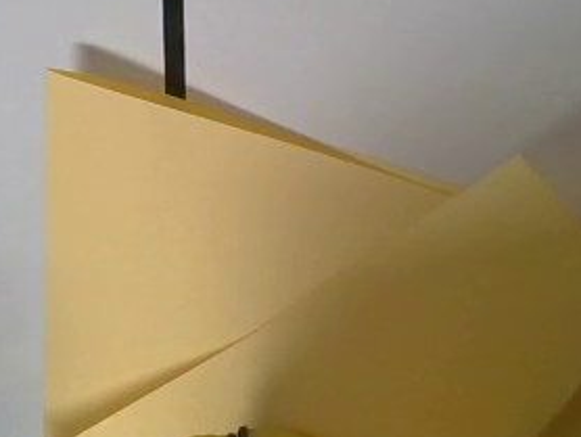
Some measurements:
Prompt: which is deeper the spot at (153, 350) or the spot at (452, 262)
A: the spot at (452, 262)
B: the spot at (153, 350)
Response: B: the spot at (153, 350)

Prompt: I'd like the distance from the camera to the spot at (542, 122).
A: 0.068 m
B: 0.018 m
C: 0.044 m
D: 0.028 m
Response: A: 0.068 m

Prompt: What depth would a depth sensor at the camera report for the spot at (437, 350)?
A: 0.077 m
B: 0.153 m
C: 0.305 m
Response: A: 0.077 m

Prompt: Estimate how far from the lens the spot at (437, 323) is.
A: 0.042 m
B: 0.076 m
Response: B: 0.076 m

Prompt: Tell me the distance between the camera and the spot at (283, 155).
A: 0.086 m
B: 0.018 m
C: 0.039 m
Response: A: 0.086 m

